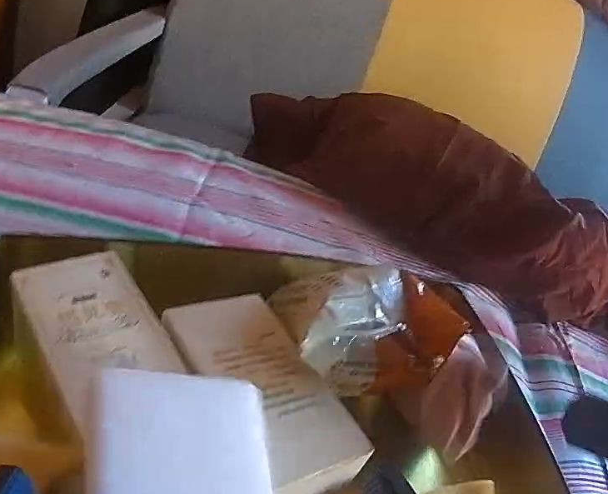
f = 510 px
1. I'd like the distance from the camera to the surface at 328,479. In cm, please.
~17.8 centimeters.
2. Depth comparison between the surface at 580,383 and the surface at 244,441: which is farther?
The surface at 580,383.
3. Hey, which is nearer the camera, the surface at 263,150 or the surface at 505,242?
The surface at 505,242.
